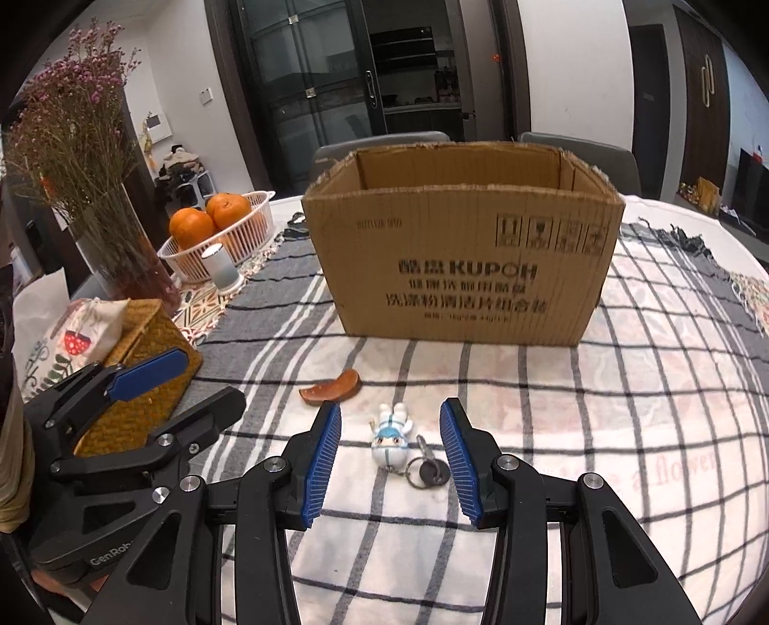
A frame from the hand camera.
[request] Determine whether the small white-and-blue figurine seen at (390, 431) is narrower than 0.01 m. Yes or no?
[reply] no
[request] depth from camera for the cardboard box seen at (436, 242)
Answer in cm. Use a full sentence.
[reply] The depth of the cardboard box seen at (436, 242) is 19.4 cm.
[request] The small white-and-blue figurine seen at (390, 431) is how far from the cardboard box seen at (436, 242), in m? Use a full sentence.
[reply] distance from the cardboard box seen at (436, 242) to the small white-and-blue figurine seen at (390, 431) is roughly 0.133 m
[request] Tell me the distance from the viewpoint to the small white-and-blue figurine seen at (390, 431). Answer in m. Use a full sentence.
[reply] From where the picture was taken, the small white-and-blue figurine seen at (390, 431) is about 0.195 m away.
